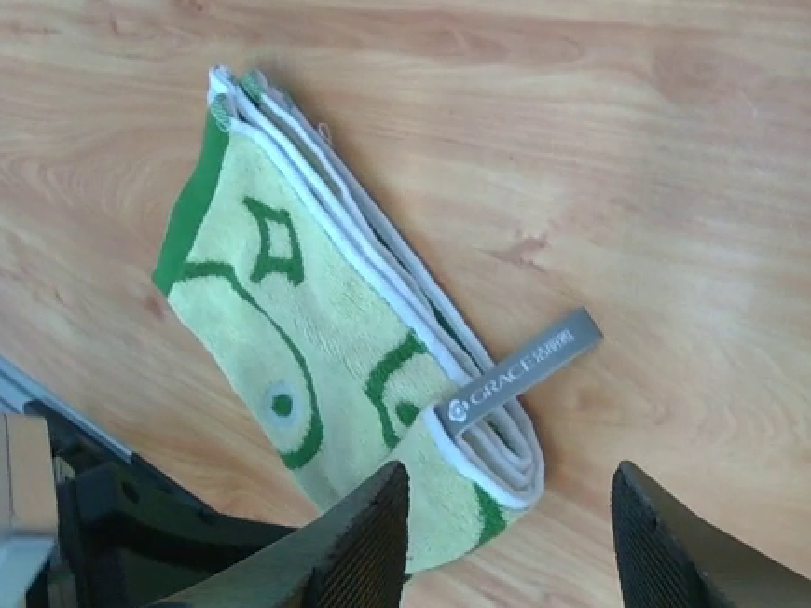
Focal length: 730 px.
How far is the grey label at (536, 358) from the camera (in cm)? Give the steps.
True size ≈ 5.8 cm
Edges: (443, 422), (593, 321)
Apparent size = sqrt((593 - 443)^2 + (422 - 321)^2) = 181 px
Distance = focal length * true size / apparent size = 730 * 5.8 / 181 = 23.4 cm
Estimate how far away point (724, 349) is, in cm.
20.3
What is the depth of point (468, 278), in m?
0.25
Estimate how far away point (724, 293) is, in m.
0.20
